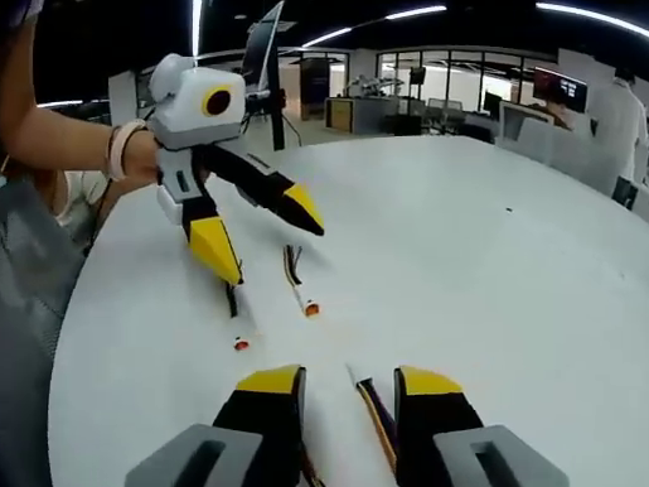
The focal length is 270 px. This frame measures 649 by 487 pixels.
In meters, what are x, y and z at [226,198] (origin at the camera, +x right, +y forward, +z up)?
(-0.153, 0.393, 0.070)

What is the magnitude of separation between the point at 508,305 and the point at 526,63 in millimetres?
5663

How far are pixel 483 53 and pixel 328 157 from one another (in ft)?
18.45

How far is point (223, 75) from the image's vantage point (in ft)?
0.58

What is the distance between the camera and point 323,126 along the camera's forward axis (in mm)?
4842

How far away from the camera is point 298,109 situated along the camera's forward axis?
17.949 feet

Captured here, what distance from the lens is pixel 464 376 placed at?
0.14 meters

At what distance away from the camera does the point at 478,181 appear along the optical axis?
0.45 meters

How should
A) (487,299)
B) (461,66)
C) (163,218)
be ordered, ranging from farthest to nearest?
(461,66), (163,218), (487,299)

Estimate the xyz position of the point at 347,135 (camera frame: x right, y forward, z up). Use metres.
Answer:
(0.362, 4.244, 1.821)

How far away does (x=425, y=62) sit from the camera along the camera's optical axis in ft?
15.13

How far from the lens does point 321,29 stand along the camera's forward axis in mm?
4436

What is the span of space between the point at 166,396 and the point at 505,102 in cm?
219.9

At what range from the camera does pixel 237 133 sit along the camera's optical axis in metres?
0.22

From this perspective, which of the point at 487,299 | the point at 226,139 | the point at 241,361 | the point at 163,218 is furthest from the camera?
the point at 163,218

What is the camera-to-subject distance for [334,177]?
0.45 meters

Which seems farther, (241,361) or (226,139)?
(226,139)

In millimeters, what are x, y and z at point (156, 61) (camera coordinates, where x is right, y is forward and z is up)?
(-3761, 3971, 4023)

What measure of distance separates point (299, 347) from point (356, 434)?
0.229 ft

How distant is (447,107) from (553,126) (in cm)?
422.7

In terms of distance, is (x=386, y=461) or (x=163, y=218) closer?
(x=386, y=461)

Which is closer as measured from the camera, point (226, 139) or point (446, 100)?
point (226, 139)

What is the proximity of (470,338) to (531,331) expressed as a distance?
2.32 inches
